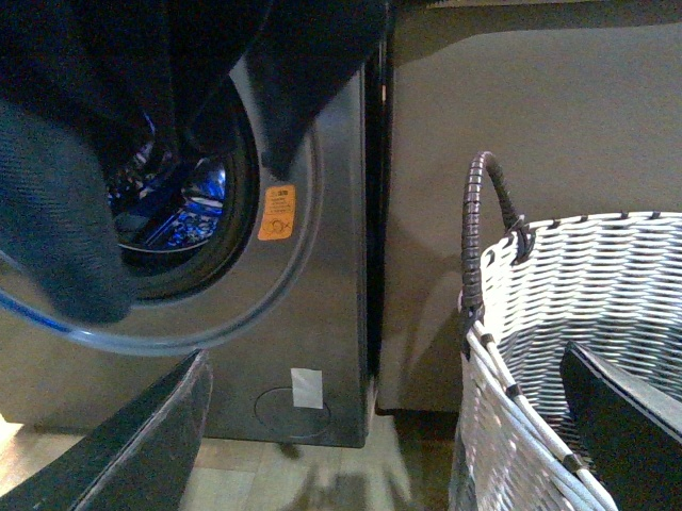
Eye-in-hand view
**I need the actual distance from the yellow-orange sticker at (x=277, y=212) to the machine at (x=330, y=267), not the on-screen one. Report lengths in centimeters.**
Measured in 3D, the distance from the yellow-orange sticker at (x=277, y=212) to the machine at (x=330, y=267) is 8.6 centimeters.

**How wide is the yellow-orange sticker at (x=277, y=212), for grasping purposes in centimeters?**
The real-world width of the yellow-orange sticker at (x=277, y=212) is close to 3.4 centimeters.

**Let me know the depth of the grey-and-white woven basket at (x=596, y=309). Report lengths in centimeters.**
Relative to the camera, the grey-and-white woven basket at (x=596, y=309) sits at a depth of 45.6 centimeters.

